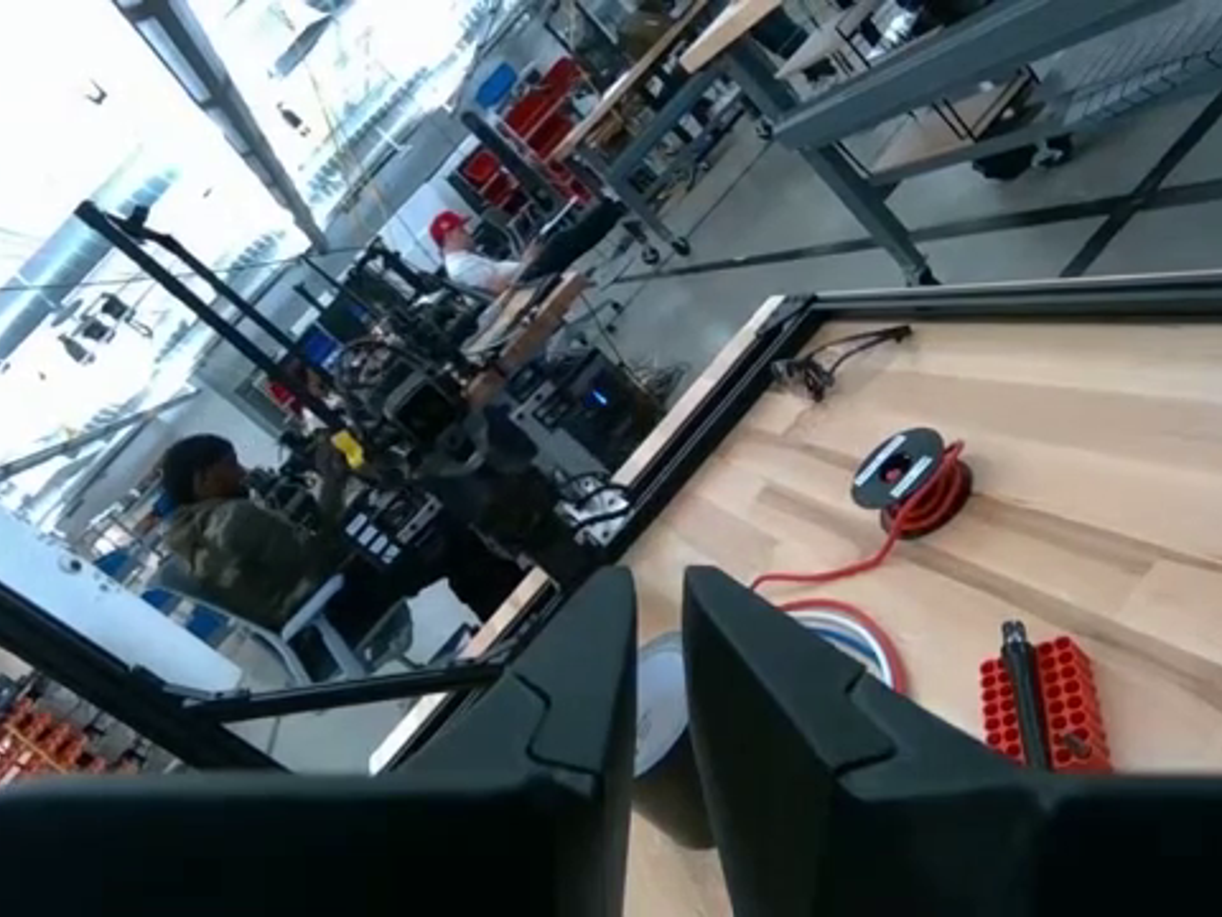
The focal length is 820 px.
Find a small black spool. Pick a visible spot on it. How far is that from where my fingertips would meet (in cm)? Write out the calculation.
Where the fingertips would meet: at (666, 590), depth ≈ 10.9 cm
Small black spool: at (899, 469), depth ≈ 53.2 cm
Ahead = object depth - fingertip depth = 53.2 - 10.9 = 42.3 cm
Right of the fingertips ≈ 19.2 cm
Down from the fingertips ≈ -0.5 cm
Total distance = √(ahead² + right² + down²) = √(42.3² + 19.2² + (-0.5)²) = 46.5 cm
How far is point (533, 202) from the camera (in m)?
4.945
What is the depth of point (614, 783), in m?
0.071
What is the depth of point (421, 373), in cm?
67.6
